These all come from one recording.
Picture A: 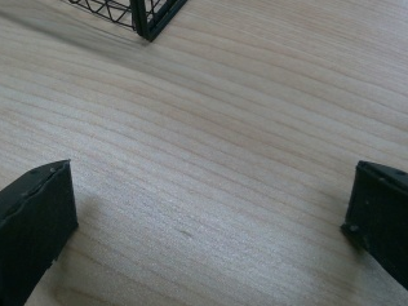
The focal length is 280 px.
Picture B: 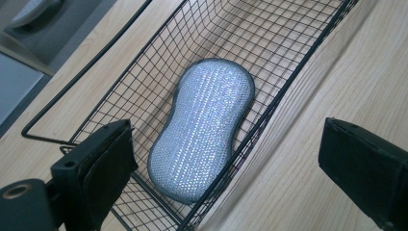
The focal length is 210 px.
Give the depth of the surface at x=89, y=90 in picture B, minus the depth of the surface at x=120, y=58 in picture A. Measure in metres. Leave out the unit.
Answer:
0.180
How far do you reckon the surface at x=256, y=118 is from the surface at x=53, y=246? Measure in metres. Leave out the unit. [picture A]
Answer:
0.108
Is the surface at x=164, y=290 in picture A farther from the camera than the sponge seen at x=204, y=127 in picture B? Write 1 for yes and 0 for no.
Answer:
0
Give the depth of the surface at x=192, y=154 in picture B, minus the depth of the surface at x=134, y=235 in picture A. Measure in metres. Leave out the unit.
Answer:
0.113
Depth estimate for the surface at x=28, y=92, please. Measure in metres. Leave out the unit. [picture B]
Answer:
1.183
